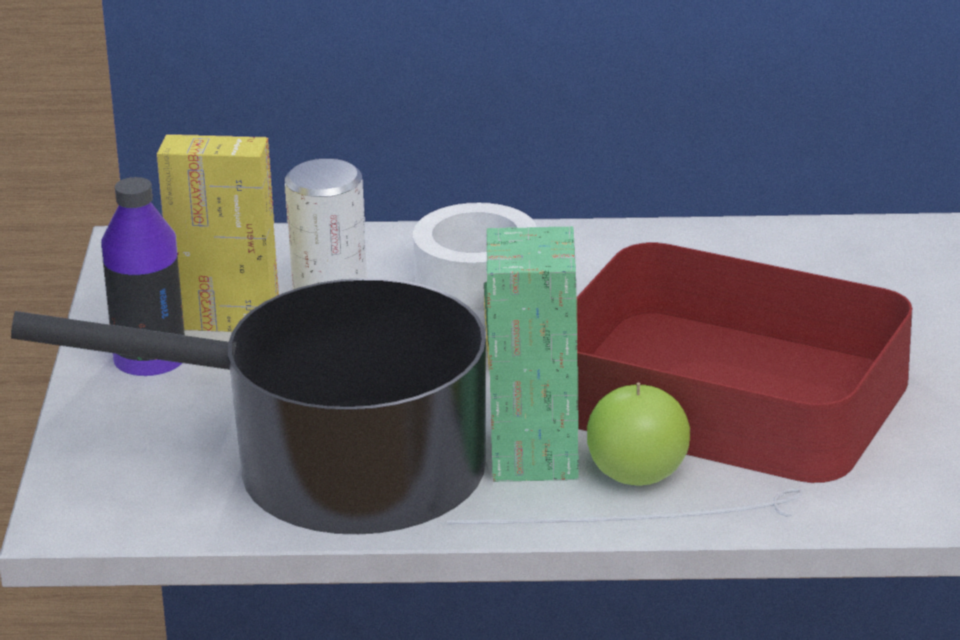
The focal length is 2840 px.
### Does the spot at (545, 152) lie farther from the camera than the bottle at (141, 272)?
Yes

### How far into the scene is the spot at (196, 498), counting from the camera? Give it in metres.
2.22 metres

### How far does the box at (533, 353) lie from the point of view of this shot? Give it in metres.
2.17 metres

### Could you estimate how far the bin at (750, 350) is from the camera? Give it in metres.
2.39 metres

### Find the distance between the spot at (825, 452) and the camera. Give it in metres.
2.20 metres

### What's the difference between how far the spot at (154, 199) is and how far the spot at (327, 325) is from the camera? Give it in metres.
0.56 metres

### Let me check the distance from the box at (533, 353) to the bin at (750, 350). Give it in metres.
0.29 metres

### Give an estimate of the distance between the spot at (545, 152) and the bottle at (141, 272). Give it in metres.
0.61 metres

